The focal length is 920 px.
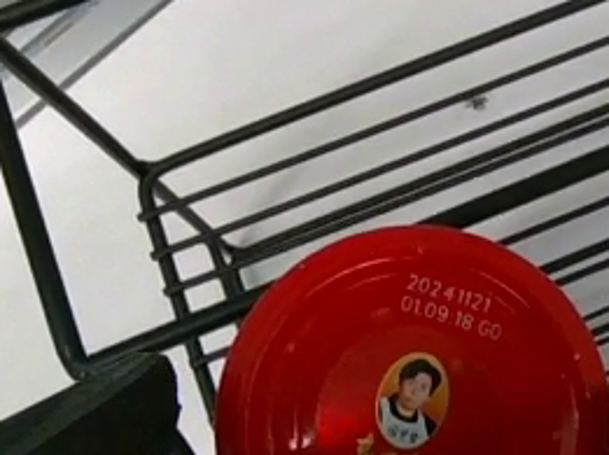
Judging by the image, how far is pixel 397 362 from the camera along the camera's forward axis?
5.88 inches

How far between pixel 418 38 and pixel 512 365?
0.34m

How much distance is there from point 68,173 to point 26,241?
0.923ft

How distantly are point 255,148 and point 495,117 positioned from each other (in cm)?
11.7

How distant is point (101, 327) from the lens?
0.45 m

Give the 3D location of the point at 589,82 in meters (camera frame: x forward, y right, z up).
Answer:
(0.438, 0.139, 0.071)

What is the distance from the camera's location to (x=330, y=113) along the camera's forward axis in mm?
455

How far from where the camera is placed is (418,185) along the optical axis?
43.6 cm

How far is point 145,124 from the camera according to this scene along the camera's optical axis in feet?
1.54

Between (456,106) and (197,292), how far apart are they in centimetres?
15.3

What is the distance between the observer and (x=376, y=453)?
147mm

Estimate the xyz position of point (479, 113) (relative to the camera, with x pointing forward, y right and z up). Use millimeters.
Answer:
(444, 86, 56)

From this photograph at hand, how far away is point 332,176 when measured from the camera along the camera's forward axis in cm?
44.8

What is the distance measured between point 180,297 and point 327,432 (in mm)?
158

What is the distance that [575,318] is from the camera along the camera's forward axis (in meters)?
0.15

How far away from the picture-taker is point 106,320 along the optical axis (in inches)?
17.75

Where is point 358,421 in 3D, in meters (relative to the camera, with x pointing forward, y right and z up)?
(0.148, 0.009, -0.032)

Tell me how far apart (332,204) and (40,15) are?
9.61 inches
